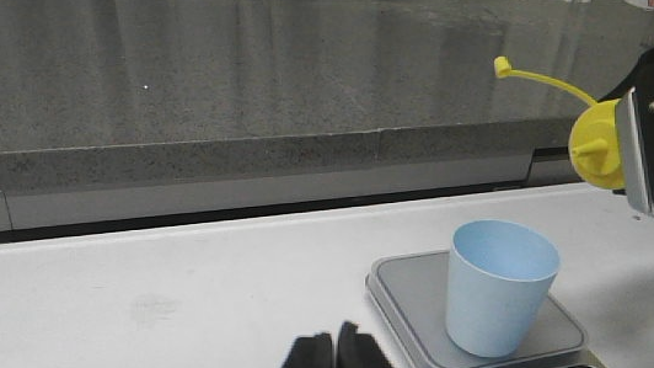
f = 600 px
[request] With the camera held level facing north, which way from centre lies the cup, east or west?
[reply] East
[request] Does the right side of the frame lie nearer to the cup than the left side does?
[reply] Yes
